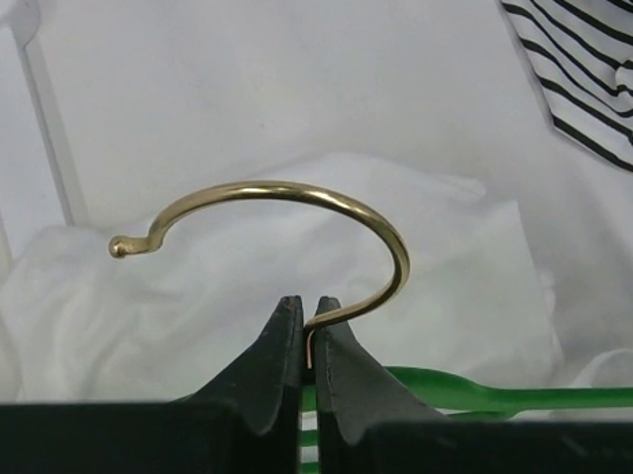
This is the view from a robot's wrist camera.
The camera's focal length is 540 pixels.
Camera-to-surface at x=268, y=4 range, in inches? Roughly is fine. Answer: 14in.
Is the camera closer to the surface at x=313, y=58 than to the surface at x=481, y=231? Write 1 for yes and 0 for no. Answer: 0
What distance is the surface at x=186, y=249 from the camera at, in inches? Roughly is fine. Answer: The surface at x=186, y=249 sits about 11in away.
If I'm looking through this camera, how far away is the surface at x=421, y=217, in inches? Roughly is fine. Answer: Around 12in.
Camera-to-surface at x=445, y=250 range, in inches? Roughly is fine. Answer: It's about 12in away.
